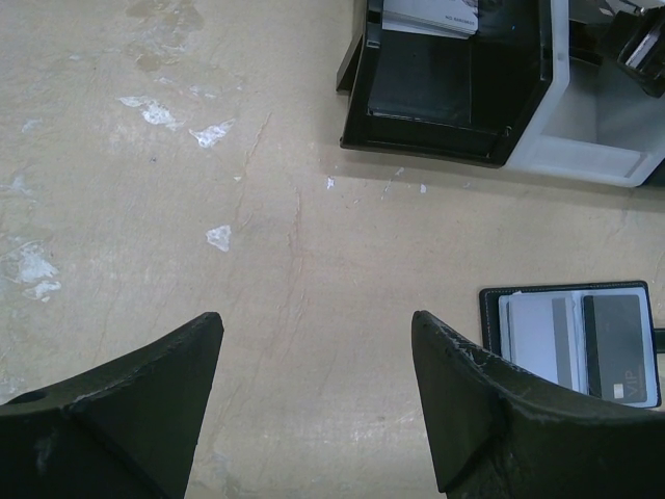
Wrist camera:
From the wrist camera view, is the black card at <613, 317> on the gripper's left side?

No.

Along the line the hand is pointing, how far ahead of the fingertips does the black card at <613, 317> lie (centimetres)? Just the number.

9.4

